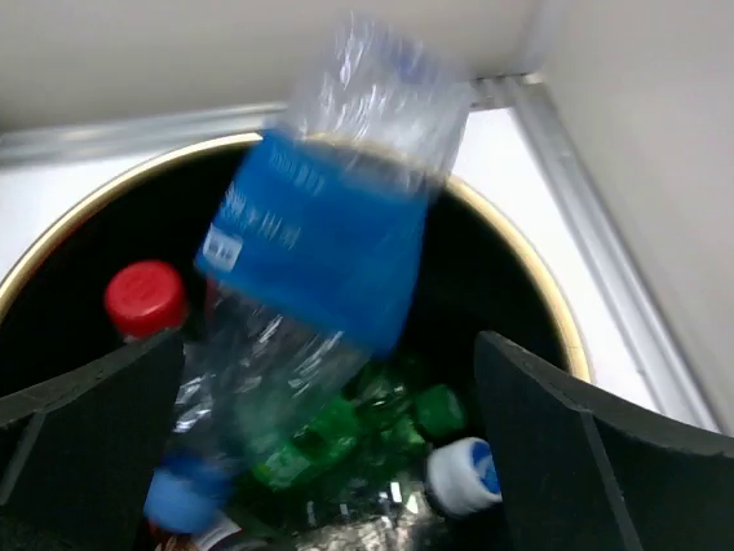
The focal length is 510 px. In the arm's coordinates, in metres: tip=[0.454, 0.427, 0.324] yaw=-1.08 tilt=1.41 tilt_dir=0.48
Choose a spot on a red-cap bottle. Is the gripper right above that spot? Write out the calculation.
Red-cap bottle: pixel (146, 304)
Spot straight below the gripper: (318, 489)
Error right in the image ~ -0.076 m
Error up in the image ~ 0.038 m
Image right, in the arm's axes = (cos(yaw), sin(yaw)) = (cos(-1.08), sin(-1.08)) = (0.471, -0.882)
Image up, in the arm's axes = (-sin(yaw), cos(yaw)) = (0.882, 0.471)
Move = error right * image right + error up * image up = -0.076 * (0.471, -0.882) + 0.038 * (0.882, 0.471) = (-0.002, 0.085) m
New position = tip + move = (0.454, 0.427) + (-0.002, 0.085) = (0.452, 0.512) m
Distance to move = sqrt((-0.002)**2 + 0.085**2) = 0.085 m
Lined up (within 0.02 m)? 0.085 >= 0.02, so no
